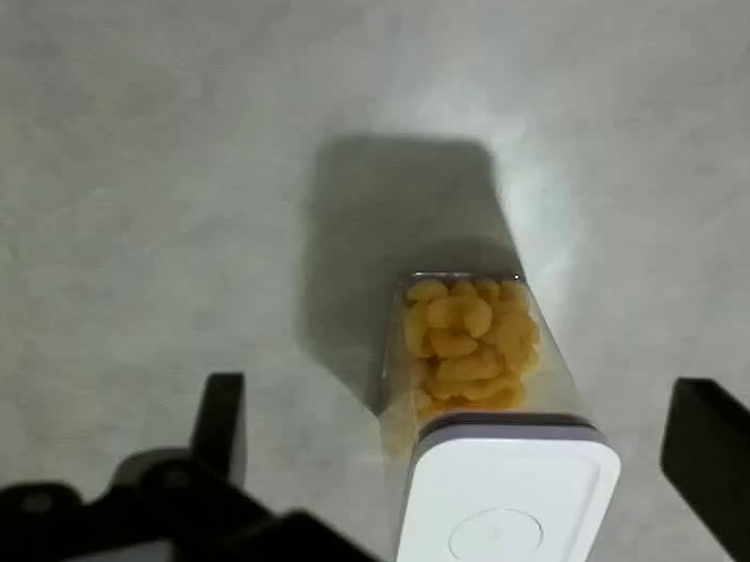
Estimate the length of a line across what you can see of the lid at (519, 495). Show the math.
True size ≈ 10.9 cm
Endpoints: (407, 500), (612, 492)
Size in pixels = √((612 - 407)² + (500 - 492)²) = 205 px
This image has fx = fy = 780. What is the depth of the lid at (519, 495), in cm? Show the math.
Depth = focal length · true size / size in pixels = 780 · 10.9 / 205 = 41.5 cm
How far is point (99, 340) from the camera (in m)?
0.559
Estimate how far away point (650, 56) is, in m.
0.435
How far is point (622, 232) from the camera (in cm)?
50.5
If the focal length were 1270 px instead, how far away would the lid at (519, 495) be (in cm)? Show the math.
Depth = focal length · true size / size in pixels = 1270 · 10.9 / 205 = 67.5 cm
